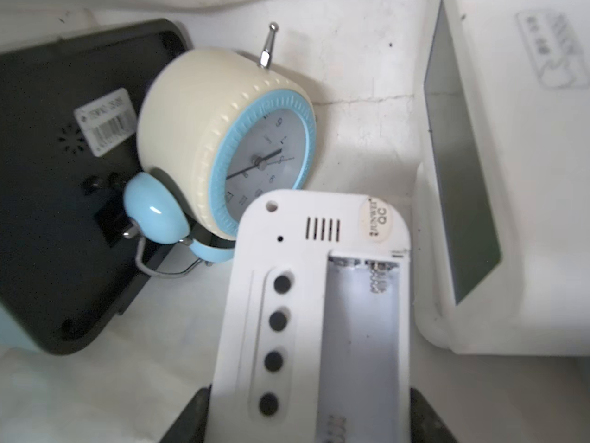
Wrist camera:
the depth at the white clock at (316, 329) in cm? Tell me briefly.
Roughly 8.7 cm.

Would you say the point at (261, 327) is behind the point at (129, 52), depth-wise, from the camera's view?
No

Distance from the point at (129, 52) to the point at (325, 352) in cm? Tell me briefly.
The distance is about 14.9 cm.

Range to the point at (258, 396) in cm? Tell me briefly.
Roughly 8.2 cm.

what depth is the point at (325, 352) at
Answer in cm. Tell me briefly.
Looks like 9.1 cm.

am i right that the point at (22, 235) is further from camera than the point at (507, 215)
Yes

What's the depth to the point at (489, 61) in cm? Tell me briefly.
8.8 cm or so.

